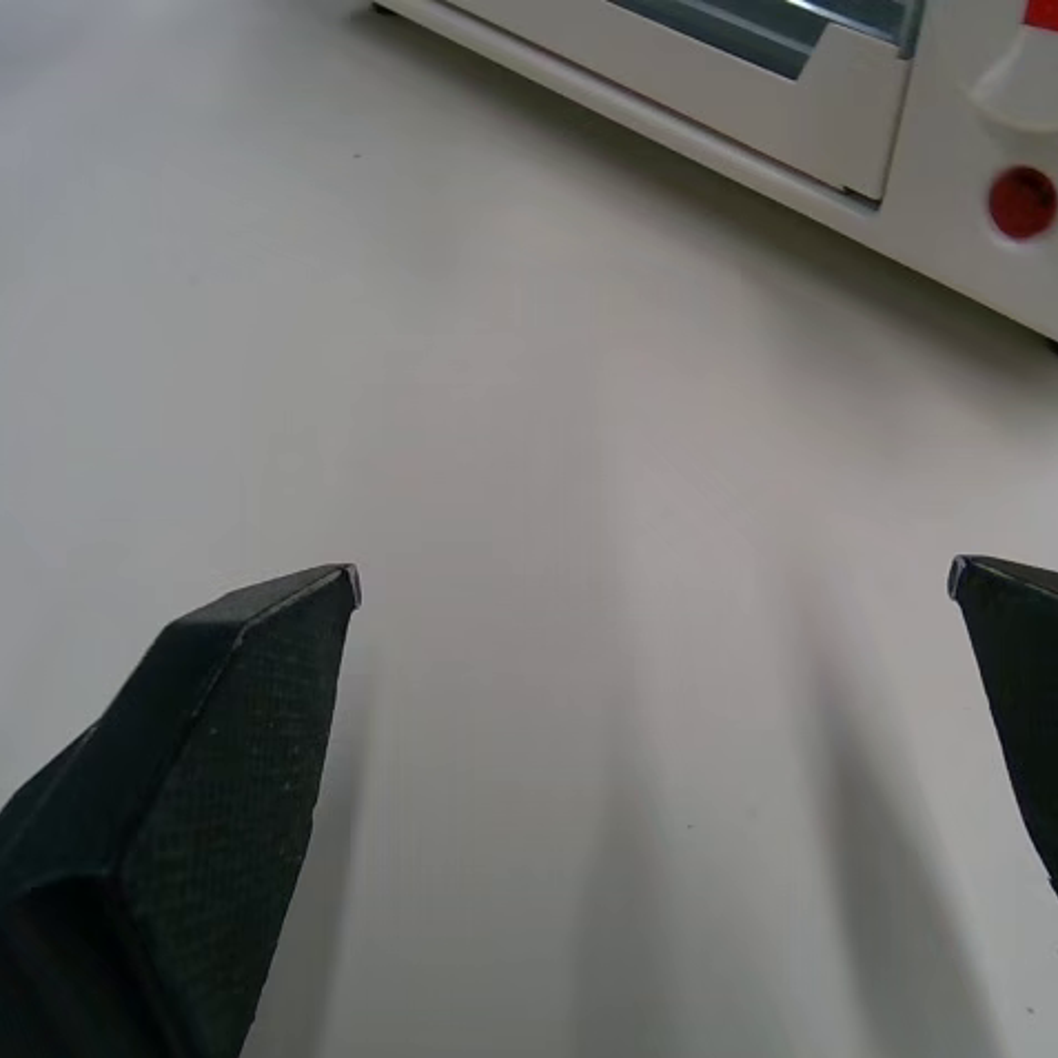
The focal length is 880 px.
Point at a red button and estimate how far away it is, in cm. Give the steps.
Position in the image: (1023, 202)
Edges: (997, 177), (1047, 228)
Apparent size = sqrt((1047 - 997)^2 + (228 - 177)^2) = 71 px
Physical size: about 1.4 cm
Depth = focal length * physical size / apparent size = 880 * 1.4 / 71 = 17.4 cm
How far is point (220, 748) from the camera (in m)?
0.068
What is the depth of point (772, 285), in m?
0.221
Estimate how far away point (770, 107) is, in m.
0.196
